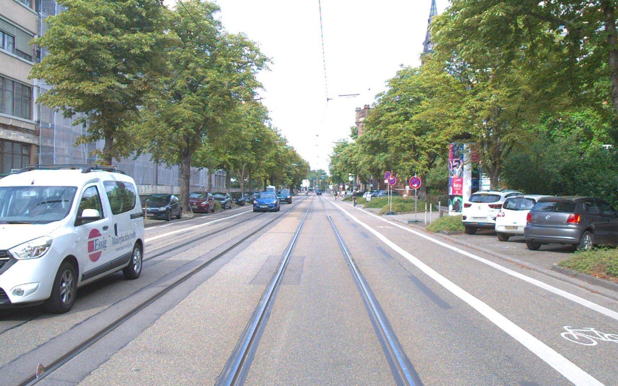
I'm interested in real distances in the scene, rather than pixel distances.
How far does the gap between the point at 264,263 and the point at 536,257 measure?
6711 millimetres

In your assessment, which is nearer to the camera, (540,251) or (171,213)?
(540,251)

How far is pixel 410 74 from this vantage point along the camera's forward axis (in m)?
44.9

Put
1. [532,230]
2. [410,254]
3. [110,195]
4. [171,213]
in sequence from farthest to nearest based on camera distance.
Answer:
[171,213] → [532,230] → [410,254] → [110,195]

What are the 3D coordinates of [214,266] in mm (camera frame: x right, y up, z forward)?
(-1920, -1410, 11799)

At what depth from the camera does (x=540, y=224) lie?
15.4 meters

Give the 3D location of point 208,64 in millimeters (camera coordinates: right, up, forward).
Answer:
(-6690, 8121, 38720)

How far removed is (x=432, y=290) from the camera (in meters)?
9.10

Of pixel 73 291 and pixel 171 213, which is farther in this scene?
pixel 171 213

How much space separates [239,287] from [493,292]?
402 cm

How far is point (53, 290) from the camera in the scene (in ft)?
23.7

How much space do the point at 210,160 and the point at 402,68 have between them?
16.8 m

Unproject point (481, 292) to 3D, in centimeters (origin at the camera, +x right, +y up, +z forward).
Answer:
(275, -151, 921)

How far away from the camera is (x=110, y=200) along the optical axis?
9.20 meters

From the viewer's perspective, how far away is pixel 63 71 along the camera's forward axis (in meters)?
22.1

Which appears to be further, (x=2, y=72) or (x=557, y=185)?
(x=2, y=72)

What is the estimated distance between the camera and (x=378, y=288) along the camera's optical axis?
30.0 feet

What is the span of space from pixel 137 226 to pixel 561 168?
2451cm

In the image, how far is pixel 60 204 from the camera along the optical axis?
372 inches

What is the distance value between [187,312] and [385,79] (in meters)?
41.3

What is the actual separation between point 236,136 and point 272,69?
1254cm

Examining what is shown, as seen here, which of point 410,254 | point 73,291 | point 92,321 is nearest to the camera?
point 92,321

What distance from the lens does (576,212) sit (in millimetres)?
14878
